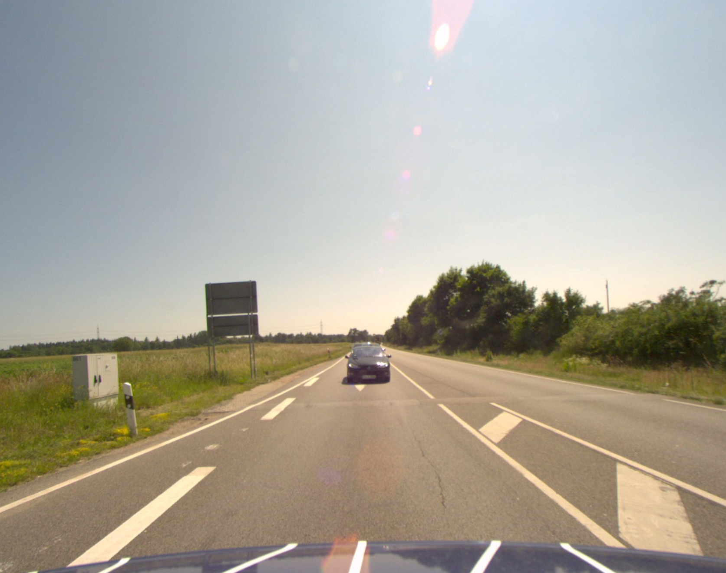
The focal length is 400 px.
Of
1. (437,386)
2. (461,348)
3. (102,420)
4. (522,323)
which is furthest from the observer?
(461,348)

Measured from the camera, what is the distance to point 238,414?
365 inches

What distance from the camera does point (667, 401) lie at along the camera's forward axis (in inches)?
369

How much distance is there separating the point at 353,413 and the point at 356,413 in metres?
0.07

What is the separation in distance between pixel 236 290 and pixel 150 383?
5.62 meters

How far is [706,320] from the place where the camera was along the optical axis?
14.8 meters

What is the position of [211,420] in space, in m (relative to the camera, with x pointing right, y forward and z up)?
(-3.54, 8.91, -3.14)

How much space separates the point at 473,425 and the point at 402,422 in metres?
1.40

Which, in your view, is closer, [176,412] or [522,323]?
[176,412]

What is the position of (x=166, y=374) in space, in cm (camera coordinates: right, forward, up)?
(-738, 1455, -331)

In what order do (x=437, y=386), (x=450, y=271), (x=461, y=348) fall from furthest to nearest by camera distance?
(x=450, y=271) > (x=461, y=348) > (x=437, y=386)

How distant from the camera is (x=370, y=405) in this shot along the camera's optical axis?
395 inches

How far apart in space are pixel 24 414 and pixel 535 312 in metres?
35.6

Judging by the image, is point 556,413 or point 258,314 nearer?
point 556,413

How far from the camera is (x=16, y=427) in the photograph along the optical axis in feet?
26.0

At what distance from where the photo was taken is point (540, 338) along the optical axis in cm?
2801

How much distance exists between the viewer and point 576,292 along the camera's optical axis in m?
28.1

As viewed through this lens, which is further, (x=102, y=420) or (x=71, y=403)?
(x=71, y=403)

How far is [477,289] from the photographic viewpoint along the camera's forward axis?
47.1m

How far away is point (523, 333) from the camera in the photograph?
29.8 meters

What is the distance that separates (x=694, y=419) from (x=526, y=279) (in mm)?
30133

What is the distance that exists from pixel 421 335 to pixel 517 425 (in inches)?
2552

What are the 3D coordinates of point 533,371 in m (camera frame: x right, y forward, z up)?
(8.17, 18.43, -4.05)
